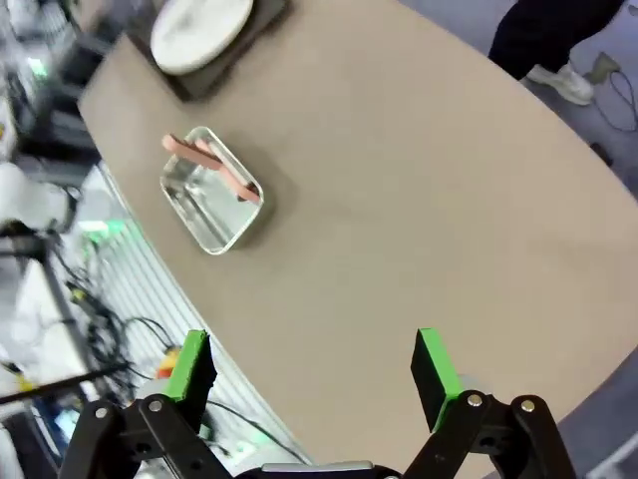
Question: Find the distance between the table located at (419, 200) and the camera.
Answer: 18.2 in.

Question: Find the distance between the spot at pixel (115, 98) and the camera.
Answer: 27.7 in.

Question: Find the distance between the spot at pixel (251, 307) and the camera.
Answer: 21.5 in.

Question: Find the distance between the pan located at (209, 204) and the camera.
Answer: 22.8 in.

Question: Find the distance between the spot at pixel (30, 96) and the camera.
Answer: 50.2 in.

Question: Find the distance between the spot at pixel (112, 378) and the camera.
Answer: 33.4 in.

